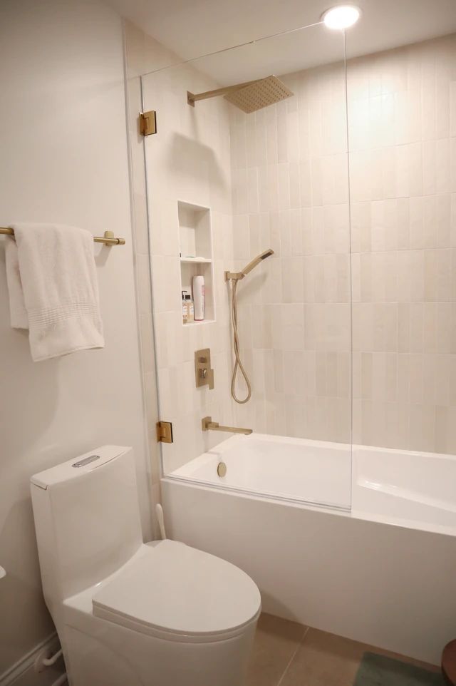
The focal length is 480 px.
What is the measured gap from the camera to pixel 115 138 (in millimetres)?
2004

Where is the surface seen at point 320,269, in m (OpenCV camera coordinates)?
(0.52, -0.41, 2.64)

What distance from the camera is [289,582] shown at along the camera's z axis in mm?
2041

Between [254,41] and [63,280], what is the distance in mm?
1505

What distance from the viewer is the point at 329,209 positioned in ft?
8.49

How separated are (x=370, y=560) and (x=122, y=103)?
2.14m

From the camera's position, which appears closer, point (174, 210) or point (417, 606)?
point (417, 606)

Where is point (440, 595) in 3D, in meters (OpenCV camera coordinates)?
(0.78, 0.92, 1.74)

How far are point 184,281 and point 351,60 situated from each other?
143 centimetres

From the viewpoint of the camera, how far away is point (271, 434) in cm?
281

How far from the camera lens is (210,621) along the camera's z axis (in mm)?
1446

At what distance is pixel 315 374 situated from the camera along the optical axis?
2.72 m

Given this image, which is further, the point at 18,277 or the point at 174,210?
the point at 174,210

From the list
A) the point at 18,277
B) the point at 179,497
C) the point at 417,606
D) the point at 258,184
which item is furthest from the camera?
the point at 258,184

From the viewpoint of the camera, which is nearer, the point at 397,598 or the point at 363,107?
the point at 397,598

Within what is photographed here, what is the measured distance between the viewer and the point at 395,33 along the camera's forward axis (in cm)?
225

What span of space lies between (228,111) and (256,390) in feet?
5.18

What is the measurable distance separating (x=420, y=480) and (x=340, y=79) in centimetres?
210

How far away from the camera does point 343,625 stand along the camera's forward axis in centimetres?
195

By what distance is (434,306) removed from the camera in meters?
2.46

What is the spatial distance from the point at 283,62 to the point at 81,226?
4.42 ft

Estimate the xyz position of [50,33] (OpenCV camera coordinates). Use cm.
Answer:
(-63, -110, 169)

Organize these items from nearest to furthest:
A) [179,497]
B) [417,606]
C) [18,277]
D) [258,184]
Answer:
[18,277] → [417,606] → [179,497] → [258,184]
